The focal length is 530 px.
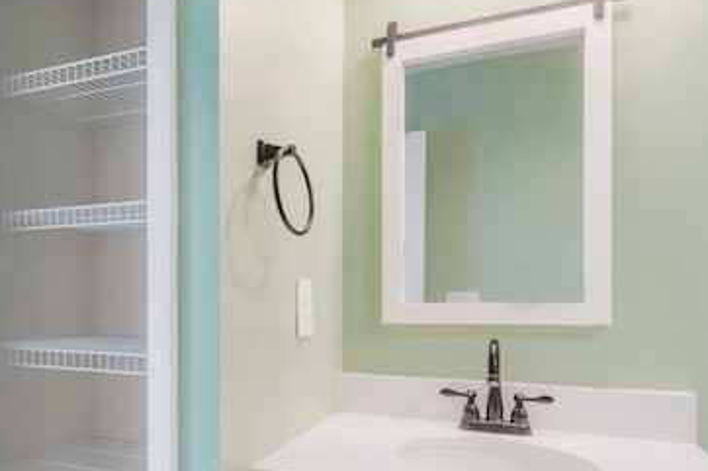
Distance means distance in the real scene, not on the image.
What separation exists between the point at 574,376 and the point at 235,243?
97cm

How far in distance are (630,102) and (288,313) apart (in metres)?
1.02

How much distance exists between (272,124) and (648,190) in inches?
37.6

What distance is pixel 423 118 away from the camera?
163cm

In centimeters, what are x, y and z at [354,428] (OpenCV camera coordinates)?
(0, 53, 140)

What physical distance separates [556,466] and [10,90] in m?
1.61

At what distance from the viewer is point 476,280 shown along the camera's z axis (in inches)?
60.6

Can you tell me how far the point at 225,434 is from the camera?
98cm

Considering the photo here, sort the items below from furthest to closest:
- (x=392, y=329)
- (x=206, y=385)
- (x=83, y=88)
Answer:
(x=392, y=329) > (x=83, y=88) > (x=206, y=385)

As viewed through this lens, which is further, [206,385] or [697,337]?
[697,337]

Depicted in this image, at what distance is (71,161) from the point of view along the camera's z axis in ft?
5.35

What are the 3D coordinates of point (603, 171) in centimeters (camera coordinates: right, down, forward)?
(63, -15, 148)

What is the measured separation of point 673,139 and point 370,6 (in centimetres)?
90

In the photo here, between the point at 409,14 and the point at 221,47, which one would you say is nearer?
the point at 221,47

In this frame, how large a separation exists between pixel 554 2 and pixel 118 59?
3.69ft

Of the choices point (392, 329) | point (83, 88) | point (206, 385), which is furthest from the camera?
point (392, 329)

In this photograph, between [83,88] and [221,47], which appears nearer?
[221,47]

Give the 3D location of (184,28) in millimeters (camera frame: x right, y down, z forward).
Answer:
(-334, -396, 1055)

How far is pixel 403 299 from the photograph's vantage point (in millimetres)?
1583

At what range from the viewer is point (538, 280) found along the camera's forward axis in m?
1.49

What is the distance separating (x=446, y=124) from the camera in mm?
1621

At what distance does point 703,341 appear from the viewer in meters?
1.37

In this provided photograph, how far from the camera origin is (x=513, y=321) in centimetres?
150
